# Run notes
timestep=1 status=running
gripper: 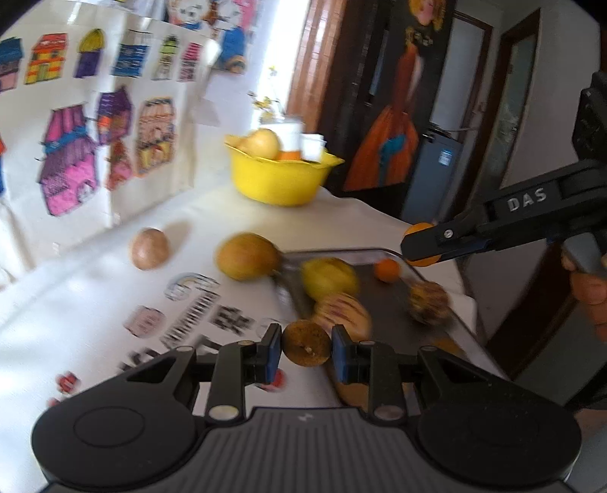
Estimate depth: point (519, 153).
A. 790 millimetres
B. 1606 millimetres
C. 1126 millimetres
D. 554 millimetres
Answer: C
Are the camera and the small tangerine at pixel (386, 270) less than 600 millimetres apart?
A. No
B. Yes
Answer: B
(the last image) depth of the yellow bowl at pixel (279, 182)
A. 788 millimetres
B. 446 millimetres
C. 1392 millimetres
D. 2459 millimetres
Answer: B
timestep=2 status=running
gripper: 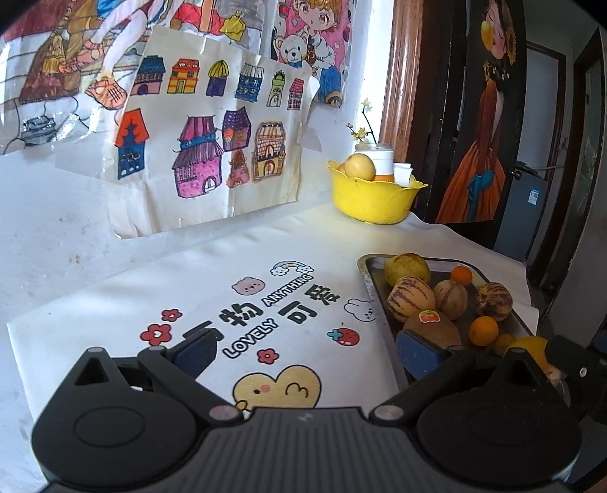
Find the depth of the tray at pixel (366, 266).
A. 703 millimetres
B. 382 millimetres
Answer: B
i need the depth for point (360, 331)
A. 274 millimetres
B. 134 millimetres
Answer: A
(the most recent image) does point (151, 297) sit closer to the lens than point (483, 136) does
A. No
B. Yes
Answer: B
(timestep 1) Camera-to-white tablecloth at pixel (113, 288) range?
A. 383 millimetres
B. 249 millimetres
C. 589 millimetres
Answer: B
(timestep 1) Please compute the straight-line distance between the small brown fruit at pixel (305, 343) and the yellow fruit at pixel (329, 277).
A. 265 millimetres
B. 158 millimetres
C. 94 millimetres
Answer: B
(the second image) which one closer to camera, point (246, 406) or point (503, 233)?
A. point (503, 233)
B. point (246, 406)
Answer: B
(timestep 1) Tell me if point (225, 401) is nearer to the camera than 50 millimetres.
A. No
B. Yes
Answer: A
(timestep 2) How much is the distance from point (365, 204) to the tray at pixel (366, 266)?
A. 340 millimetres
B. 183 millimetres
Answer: B
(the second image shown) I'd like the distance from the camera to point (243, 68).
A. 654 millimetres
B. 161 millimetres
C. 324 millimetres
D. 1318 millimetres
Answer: C
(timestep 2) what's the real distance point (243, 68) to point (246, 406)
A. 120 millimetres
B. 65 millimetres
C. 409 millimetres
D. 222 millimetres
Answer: C
